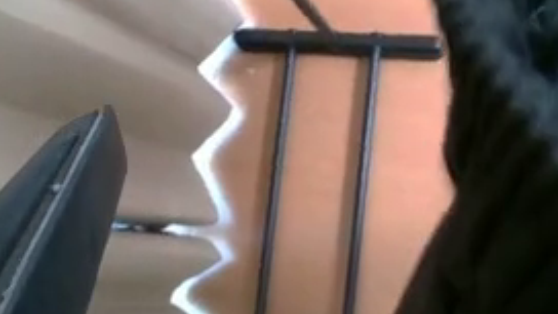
- distance camera to the spot at pixel 345,193 (meters): 1.21
- the spot at pixel 173,31–the spot at pixel 323,81 distance (meters): 0.29
- 3D distance between the spot at pixel 345,193 and the spot at pixel 396,85 (meters): 0.22
- the spot at pixel 392,273 distance from lens (meters): 1.16
